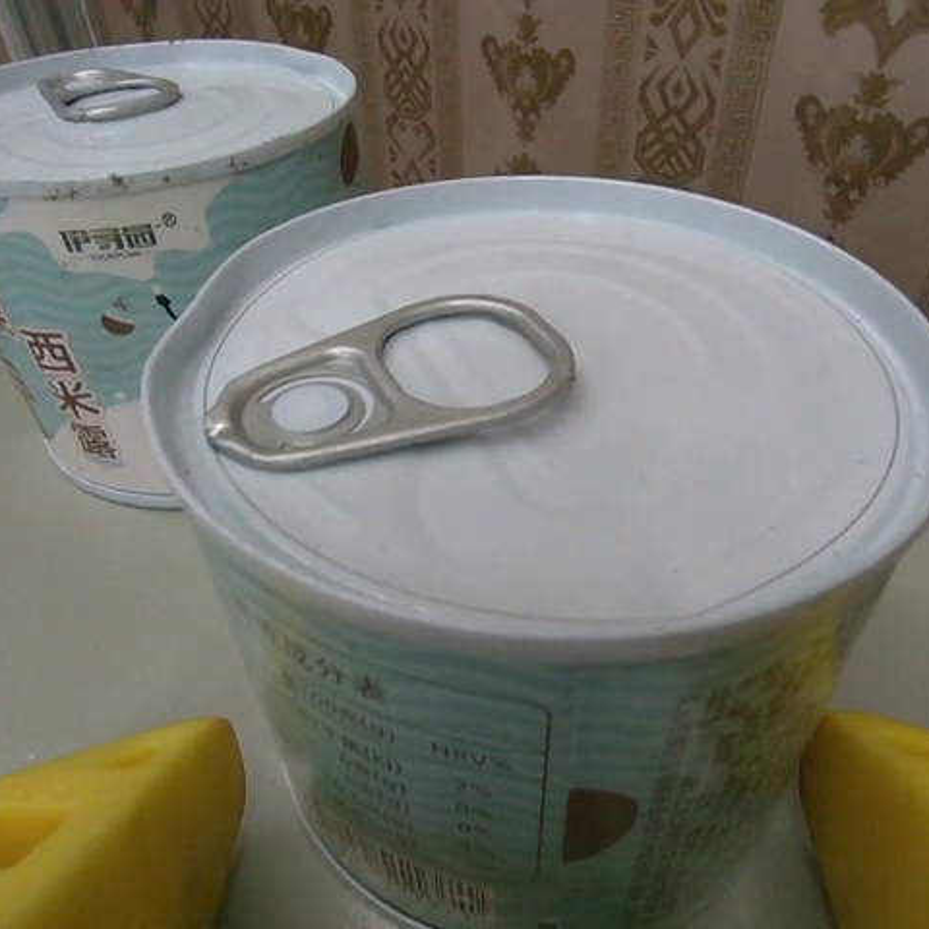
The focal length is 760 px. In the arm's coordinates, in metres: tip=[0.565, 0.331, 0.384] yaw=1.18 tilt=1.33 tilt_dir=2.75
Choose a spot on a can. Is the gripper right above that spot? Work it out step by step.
Can: pixel (84, 184)
Going straight down, the gripper lands at: (522, 751)
Error right in the picture ≈ -0.059 m
Error up in the picture ≈ 0.052 m
Picture right, in the arm's axes = (cos(yaw), sin(yaw)) = (cos(1.18), sin(1.18)) = (0.381, 0.925)
Picture up, in the arm's axes = (-sin(yaw), cos(yaw)) = (-0.925, 0.381)
Move = error right × picture right + error up × picture up = -0.059 × (0.381, 0.925) + 0.052 × (-0.925, 0.381) = (-0.071, -0.035) m
Goal = tip + move = (0.565, 0.331) + (-0.071, -0.035) = (0.494, 0.296) m
Distance to move = √((-0.071)² + (-0.035)²) = 0.079 m
Lined up (within 0.02 m)? 0.079 ≥ 0.02, so no
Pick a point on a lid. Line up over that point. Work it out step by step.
Lid: pixel (753, 434)
Going straight down, the gripper lands at: (522, 751)
Error right in the picture ≈ 0.020 m
Error up in the picture ≈ 0.005 m
Picture right, in the arm's axes = (cos(yaw), sin(yaw)) = (cos(1.18), sin(1.18)) = (0.381, 0.925)
Picture up, in the arm's axes = (-sin(yaw), cos(yaw)) = (-0.925, 0.381)
Move = error right × picture right + error up × picture up = 0.020 × (0.381, 0.925) + 0.005 × (-0.925, 0.381) = (0.003, 0.020) m
Goal = tip + move = (0.565, 0.331) + (0.003, 0.020) = (0.568, 0.351) m
Distance to move = √(0.003² + 0.020²) = 0.02022 m
Lined up before the move (within 0.02 m)? 0.02022 ≥ 0.02, so no
